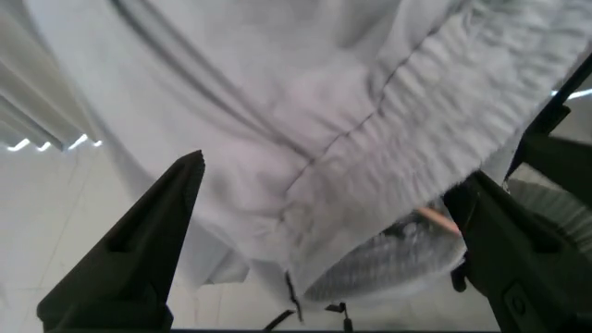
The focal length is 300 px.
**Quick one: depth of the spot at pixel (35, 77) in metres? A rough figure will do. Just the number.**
1.3

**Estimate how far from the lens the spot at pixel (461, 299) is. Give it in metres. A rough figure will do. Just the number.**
1.1

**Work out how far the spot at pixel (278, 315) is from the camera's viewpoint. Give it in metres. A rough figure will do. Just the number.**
1.1

